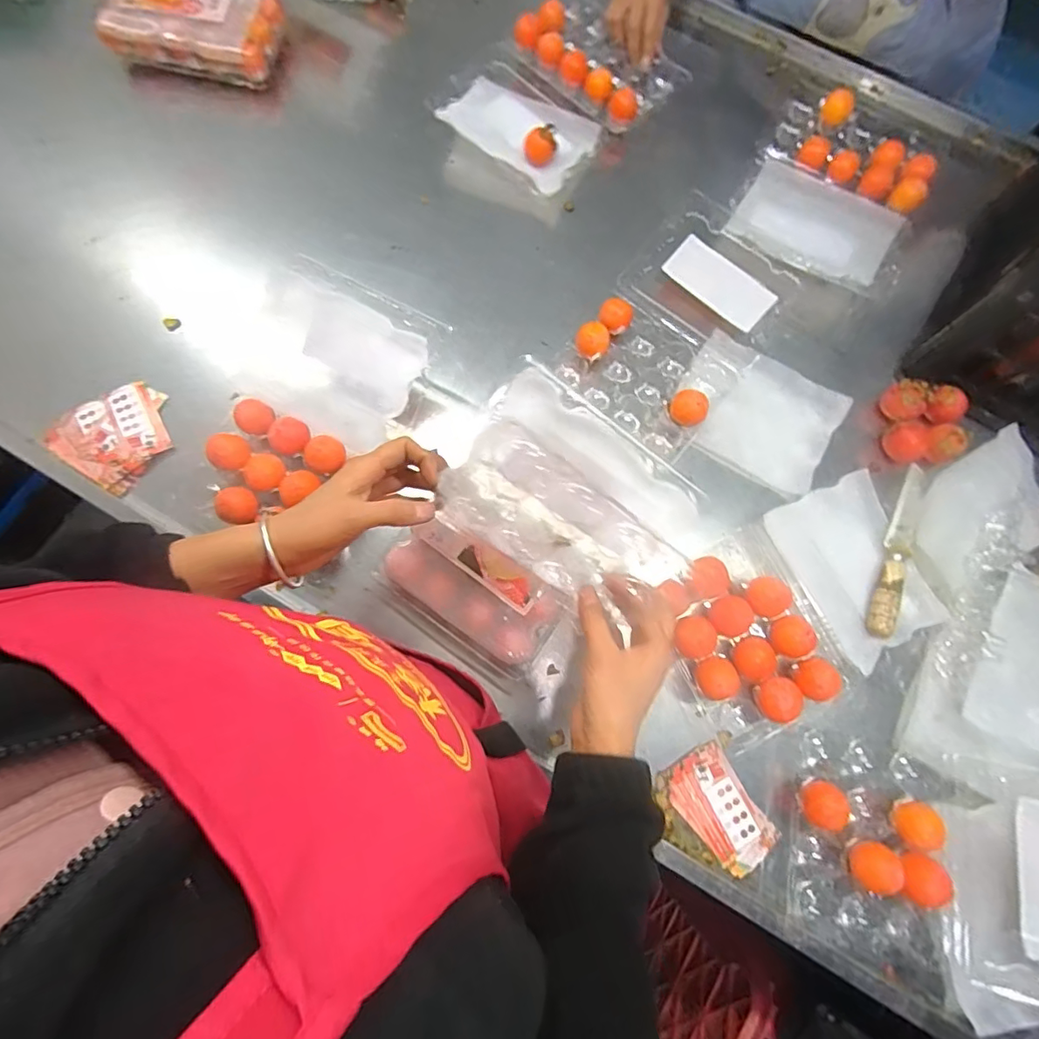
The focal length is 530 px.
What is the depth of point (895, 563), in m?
0.587
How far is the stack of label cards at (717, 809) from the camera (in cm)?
54.0
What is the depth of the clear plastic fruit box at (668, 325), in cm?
65.9
